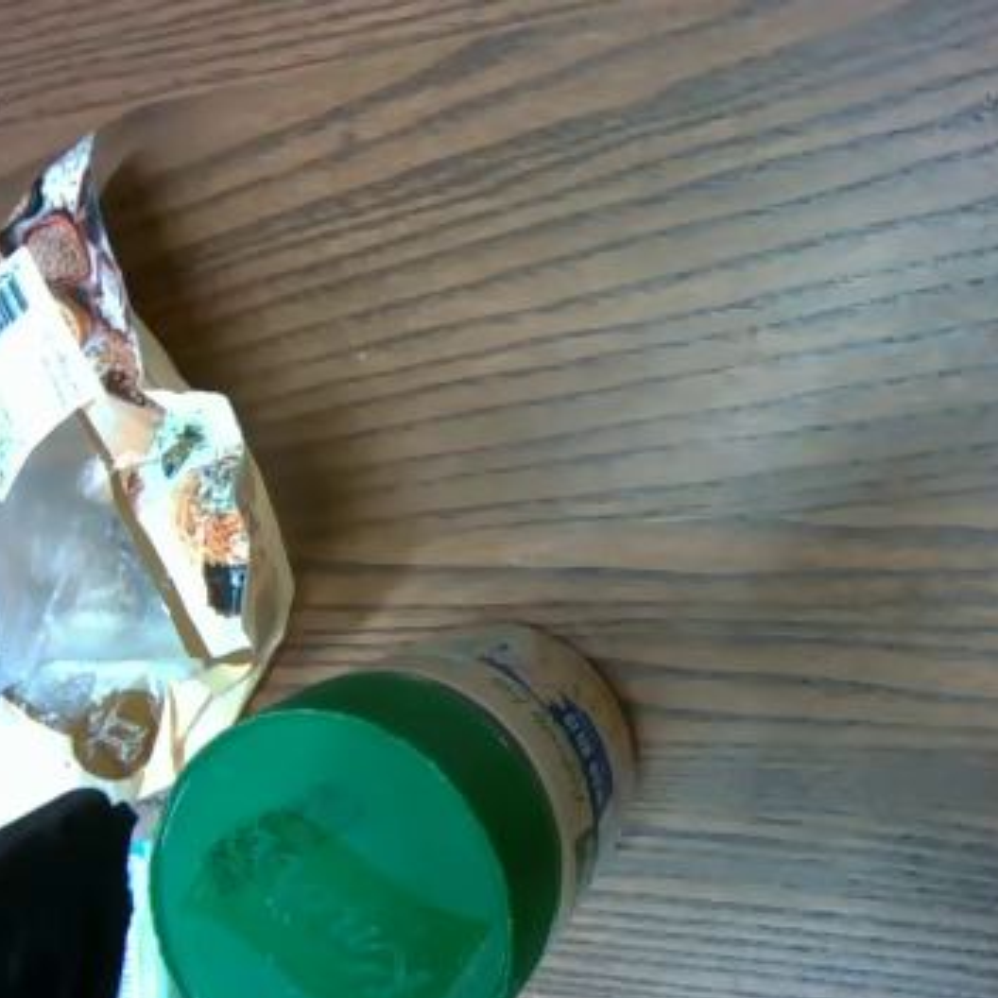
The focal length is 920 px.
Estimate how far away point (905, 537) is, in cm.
20.1
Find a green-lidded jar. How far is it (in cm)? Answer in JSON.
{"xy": [389, 820], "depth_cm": 14.3}
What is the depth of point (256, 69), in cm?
23.7
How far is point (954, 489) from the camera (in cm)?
19.8
